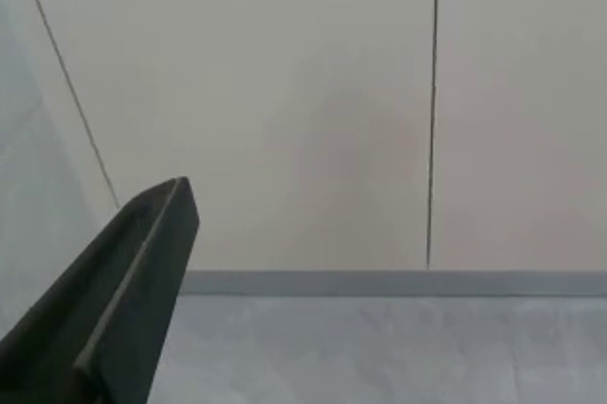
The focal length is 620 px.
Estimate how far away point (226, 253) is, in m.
0.840
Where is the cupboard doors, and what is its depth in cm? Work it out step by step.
Pixel: (251, 64)
Endpoints: (69, 70), (431, 70)
Apparent span = 431 - 69 = 362 px
Actual span ≈ 38.0 cm
Distance from the camera = focal length × actual span / apparent span = 620 × 38.0 / 362 = 65.1 cm
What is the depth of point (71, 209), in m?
0.730
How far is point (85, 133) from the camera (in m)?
0.703
